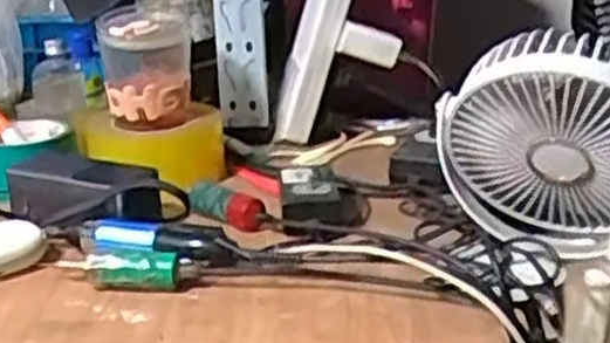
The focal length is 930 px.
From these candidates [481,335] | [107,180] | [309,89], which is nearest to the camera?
[481,335]

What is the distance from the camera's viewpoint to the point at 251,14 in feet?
2.945

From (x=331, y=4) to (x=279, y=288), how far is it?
34.8 centimetres

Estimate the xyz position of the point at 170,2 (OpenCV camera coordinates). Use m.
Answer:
(-0.130, -0.163, 0.887)

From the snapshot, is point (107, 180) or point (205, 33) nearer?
point (107, 180)

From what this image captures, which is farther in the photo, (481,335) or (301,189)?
(301,189)

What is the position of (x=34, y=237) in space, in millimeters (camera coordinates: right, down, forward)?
(-200, 49, 668)

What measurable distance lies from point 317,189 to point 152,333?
206 mm

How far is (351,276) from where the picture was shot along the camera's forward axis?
0.631m

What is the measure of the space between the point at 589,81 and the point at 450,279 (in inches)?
5.93

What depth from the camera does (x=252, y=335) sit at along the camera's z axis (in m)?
0.579

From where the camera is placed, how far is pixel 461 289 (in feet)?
2.018

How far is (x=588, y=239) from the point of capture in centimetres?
66.2

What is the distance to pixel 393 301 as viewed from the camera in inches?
24.25

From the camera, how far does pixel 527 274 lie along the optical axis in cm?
63.9

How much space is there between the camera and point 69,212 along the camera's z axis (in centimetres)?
69.9

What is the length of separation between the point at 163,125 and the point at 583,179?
363 mm

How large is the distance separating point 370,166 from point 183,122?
18.0 centimetres

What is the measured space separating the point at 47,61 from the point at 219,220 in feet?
0.971

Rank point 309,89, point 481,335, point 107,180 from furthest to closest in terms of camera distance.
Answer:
point 309,89, point 107,180, point 481,335

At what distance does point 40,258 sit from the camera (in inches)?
26.20

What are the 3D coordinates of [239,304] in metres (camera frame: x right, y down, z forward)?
(-0.044, 0.089, 0.616)

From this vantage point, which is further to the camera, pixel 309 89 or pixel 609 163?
pixel 309 89
